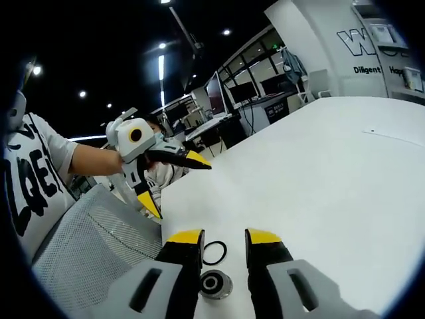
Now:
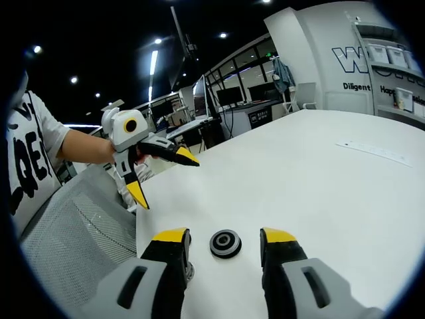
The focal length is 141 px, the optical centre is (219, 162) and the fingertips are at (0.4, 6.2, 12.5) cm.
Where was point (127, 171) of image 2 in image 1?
[136, 182]
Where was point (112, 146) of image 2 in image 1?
[120, 157]
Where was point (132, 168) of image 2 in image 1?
[142, 178]
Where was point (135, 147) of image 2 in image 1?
[143, 156]
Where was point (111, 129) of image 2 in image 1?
[116, 141]
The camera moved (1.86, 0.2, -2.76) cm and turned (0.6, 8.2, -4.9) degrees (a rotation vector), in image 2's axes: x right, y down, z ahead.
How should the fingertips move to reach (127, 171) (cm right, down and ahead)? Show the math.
In image 1: (136, 182)
Lens distortion: too large to triangulate
Depth by eye ~ 19.7 cm
Right of the camera ~ -15.3 cm
Down from the camera ~ 1.5 cm
Offset = (right, down, depth) - fingertips = (-15.3, 1.5, 19.7) - (0.4, 6.2, 12.5) = (-15.7, -4.7, 7.2) cm
Between the fingers? no
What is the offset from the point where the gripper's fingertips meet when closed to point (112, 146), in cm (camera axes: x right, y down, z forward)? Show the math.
In image 1: (120, 157)
Lens distortion: too large to triangulate
Depth by eye ~ 23.2 cm
Right of the camera ~ -22.4 cm
Down from the camera ~ -3.4 cm
Offset = (right, down, depth) - fingertips = (-22.4, -3.4, 23.2) - (0.4, 6.2, 12.5) = (-22.8, -9.6, 10.7) cm
Between the fingers? no
